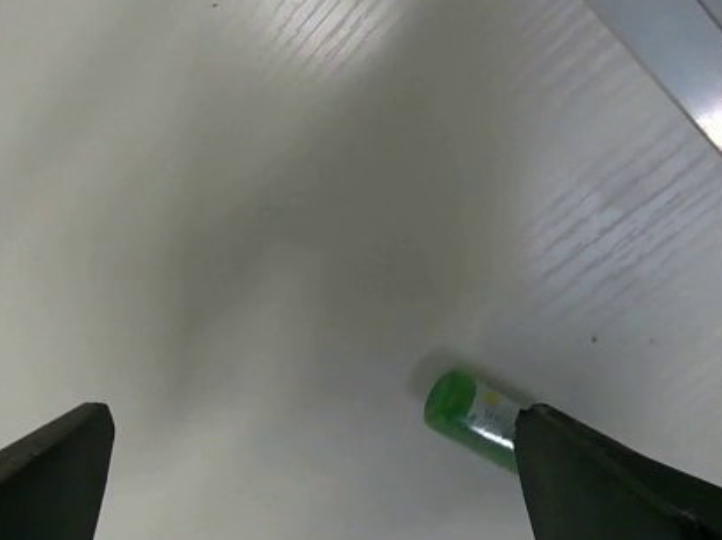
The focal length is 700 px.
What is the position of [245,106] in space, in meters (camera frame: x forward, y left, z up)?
(0.170, 0.028, 0.040)

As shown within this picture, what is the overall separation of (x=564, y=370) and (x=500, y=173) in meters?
0.059

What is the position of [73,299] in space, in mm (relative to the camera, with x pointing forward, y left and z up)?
(192, 82, -8)

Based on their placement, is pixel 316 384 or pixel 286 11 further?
pixel 316 384

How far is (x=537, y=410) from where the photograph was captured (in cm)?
13.8

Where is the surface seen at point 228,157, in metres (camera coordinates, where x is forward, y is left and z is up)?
(0.175, 0.034, 0.028)

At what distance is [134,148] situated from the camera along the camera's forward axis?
6.90 inches

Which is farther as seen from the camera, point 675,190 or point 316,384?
point 316,384

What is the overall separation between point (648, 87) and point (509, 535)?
5.39 inches

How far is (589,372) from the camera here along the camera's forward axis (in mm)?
192

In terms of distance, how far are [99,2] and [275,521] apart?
15.9 cm

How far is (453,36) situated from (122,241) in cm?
9.9

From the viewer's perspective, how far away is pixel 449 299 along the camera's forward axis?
18.6 cm

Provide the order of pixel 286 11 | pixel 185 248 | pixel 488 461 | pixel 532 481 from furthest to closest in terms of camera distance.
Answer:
pixel 488 461
pixel 185 248
pixel 286 11
pixel 532 481

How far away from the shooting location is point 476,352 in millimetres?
192

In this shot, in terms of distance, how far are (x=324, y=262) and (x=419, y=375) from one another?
0.140 ft

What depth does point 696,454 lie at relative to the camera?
200mm

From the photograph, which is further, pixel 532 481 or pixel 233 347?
pixel 233 347

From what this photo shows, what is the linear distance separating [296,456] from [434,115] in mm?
109

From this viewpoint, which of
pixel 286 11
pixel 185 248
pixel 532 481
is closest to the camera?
pixel 532 481

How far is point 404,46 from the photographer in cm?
16.3

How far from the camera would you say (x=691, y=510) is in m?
0.086

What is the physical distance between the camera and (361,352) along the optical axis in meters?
0.194
